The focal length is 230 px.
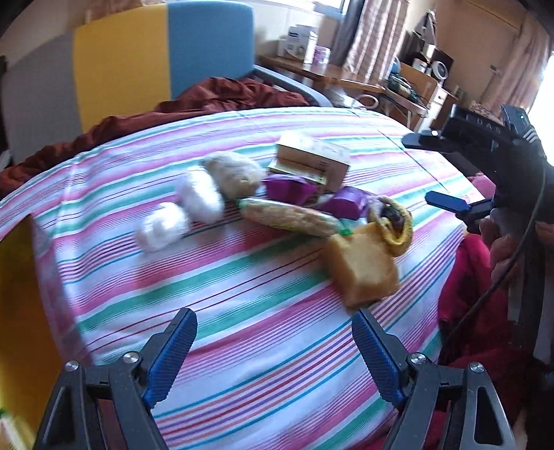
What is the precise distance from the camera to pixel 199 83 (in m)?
0.517

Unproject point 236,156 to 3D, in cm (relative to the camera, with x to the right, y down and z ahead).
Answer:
(-4.7, -8.0, 25.7)

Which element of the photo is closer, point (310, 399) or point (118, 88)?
point (310, 399)

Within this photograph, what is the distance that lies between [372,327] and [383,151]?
0.453m

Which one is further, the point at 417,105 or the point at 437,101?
the point at 437,101

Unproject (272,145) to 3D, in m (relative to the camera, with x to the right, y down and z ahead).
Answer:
(-0.007, -0.135, 0.370)

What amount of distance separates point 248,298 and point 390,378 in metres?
0.141

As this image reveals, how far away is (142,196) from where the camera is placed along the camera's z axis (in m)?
0.246

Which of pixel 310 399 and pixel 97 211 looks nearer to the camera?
pixel 310 399

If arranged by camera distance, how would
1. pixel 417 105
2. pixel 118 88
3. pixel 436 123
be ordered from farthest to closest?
pixel 436 123 → pixel 417 105 → pixel 118 88

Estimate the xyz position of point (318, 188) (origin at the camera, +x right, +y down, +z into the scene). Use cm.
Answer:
(5.0, -4.5, 27.2)

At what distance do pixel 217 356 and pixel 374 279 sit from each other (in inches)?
5.63

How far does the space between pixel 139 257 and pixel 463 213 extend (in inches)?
13.68

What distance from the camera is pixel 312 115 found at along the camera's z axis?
49.7 centimetres

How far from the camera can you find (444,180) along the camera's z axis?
43.9cm

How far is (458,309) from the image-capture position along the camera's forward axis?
0.601 ft

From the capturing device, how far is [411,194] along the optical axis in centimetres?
35.2

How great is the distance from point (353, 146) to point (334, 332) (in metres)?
0.368

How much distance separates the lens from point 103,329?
0.457 ft

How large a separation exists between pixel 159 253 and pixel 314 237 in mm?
161

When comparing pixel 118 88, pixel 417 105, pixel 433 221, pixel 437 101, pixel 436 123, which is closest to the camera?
pixel 433 221

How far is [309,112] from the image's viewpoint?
510 millimetres

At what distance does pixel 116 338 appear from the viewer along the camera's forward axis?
0.137 metres
